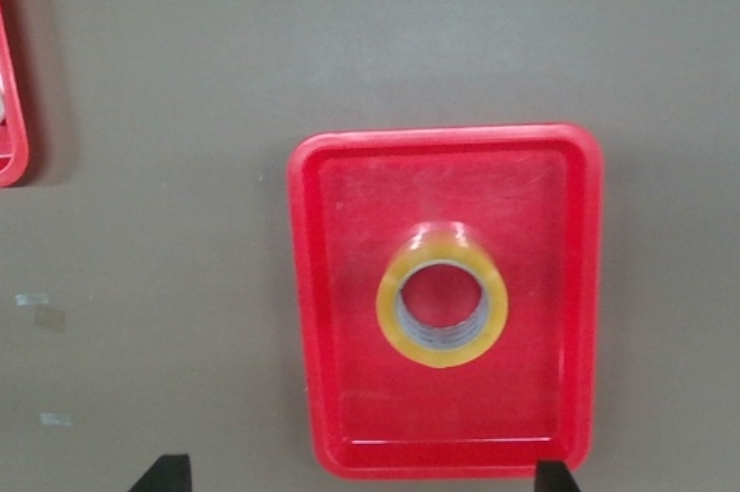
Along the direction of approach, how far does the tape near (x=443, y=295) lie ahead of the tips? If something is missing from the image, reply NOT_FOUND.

Still 15 inches.

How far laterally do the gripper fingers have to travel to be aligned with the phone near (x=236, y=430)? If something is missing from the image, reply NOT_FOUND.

NOT_FOUND

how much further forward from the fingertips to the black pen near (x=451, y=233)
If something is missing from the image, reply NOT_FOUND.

NOT_FOUND

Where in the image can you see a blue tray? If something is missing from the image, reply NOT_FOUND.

NOT_FOUND

